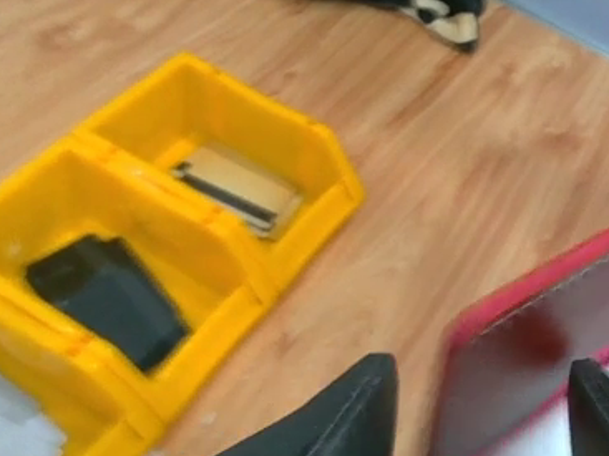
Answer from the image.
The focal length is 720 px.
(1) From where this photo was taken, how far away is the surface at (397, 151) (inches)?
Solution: Maybe 26.4 inches.
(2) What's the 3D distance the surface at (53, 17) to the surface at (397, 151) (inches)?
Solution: Roughly 13.5 inches in a straight line.
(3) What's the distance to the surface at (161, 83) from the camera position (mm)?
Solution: About 601 millimeters.
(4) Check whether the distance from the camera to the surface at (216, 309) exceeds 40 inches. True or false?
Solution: False.
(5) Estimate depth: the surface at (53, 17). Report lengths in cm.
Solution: Around 74.6 centimeters.
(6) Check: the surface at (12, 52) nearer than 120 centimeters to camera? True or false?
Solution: True.
